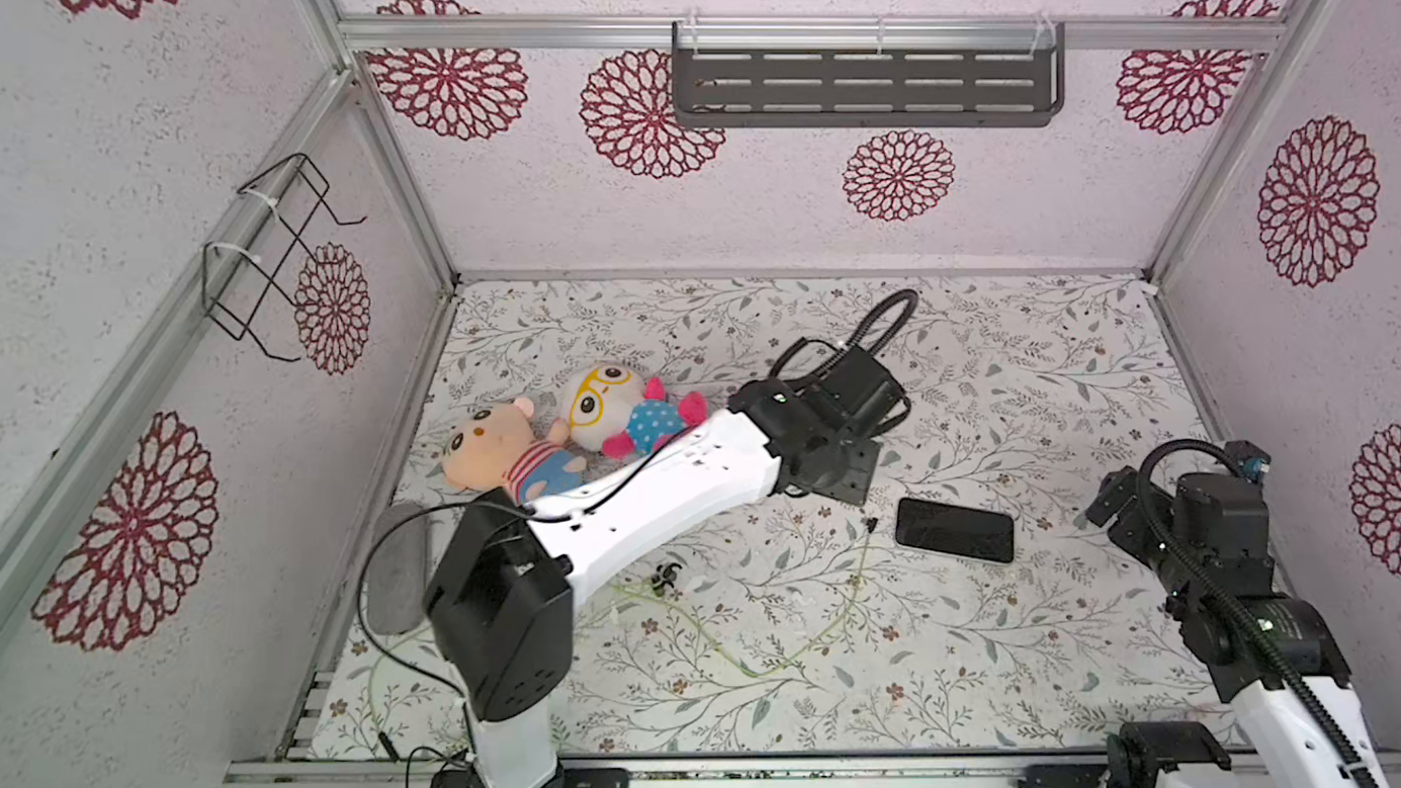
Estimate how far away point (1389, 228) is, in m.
0.826
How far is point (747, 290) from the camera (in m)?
1.227
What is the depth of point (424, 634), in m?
0.873
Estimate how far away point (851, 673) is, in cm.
84.5
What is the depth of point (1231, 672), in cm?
53.5
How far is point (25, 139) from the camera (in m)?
0.566
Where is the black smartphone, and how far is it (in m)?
(914, 518), 0.966 m
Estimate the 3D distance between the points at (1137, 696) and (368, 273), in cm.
110.4
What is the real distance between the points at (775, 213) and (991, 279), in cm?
37.1
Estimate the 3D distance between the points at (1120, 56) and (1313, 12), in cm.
21.3
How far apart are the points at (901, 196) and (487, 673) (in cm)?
91.7
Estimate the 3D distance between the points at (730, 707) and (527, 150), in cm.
79.7
